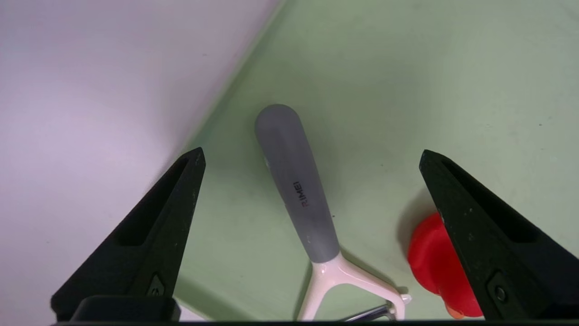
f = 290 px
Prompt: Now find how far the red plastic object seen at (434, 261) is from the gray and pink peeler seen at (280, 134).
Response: ~103 mm

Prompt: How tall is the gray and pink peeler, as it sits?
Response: ~23 mm

